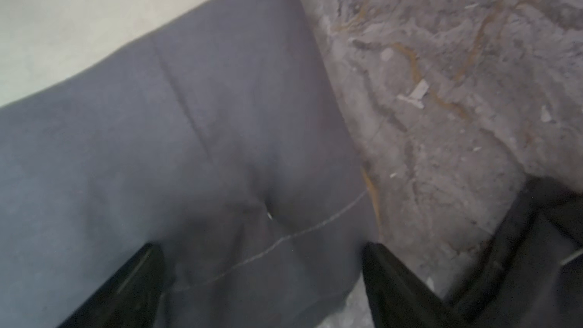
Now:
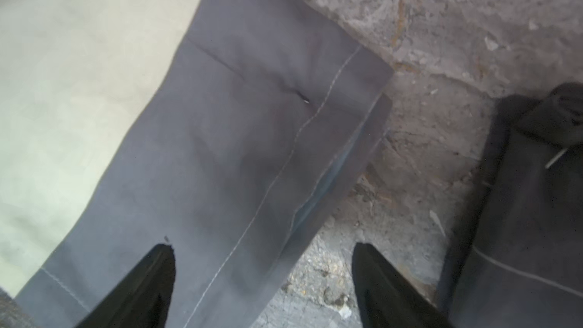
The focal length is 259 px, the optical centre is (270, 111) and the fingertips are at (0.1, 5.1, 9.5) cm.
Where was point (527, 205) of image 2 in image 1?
[543, 307]
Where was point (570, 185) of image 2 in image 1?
out of view
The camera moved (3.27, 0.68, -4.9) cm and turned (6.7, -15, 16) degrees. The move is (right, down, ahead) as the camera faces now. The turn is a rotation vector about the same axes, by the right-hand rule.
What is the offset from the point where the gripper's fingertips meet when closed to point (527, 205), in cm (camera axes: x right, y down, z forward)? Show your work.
In image 1: (543, 307)
Lens distortion: small
Without the rotation = (543, 307) rotated by (-6.7, 15, -16) degrees = (899, 328)
Shift in x = 899 - 527 = 372 px
Pixels from centre = 899 - 270 = 629 px
Depth = (focal length · move right - pixels from centre · move ahead) / shift = (259 · 3.27 - 629 · (-4.9)) / 372 = (846.93 - (-3082.1)) / 372 = 3929.03 / 372 = 10.6 cm
Right of the camera ≈ 10.6 cm
Down from the camera ≈ 3.6 cm
From the fingertips = (right, down, depth) - fingertips = (10.6, 3.6, 10.6) - (0.1, 5.1, 9.5) = (10.5, -1.5, 1.1) cm
Is that point where the fingertips would close? no
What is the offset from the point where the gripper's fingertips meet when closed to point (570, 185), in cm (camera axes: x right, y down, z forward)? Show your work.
In image 1: out of view, so can't triangulate
Estimated depth ≈ 10.6 cm
Right of the camera ≈ 12.4 cm
Down from the camera ≈ 2.9 cm
From the fingertips = (right, down, depth) - fingertips = (12.4, 2.9, 10.6) - (0.1, 5.1, 9.5) = (12.3, -2.2, 1.1) cm
Is that point where the fingertips would close? no
